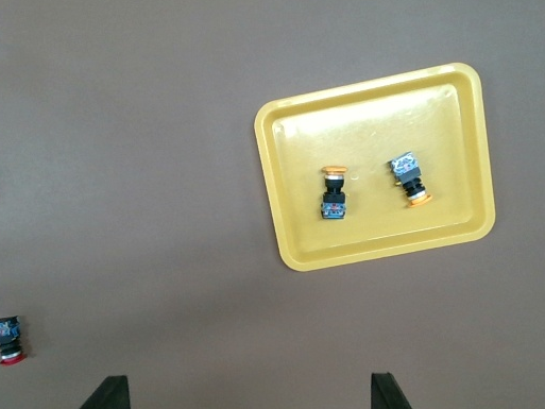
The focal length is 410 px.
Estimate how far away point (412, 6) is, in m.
0.59
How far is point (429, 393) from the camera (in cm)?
70.4
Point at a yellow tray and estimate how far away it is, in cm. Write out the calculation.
Pixel: (360, 135)
Edges: (266, 189), (488, 147)
Apparent span = √((488 - 266)² + (189 - 147)²) = 226 px
Actual span ≈ 33.4 cm
Distance from the camera = focal length × actual span / apparent span = 410 × 33.4 / 226 = 60.6 cm
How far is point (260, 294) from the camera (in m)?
0.69
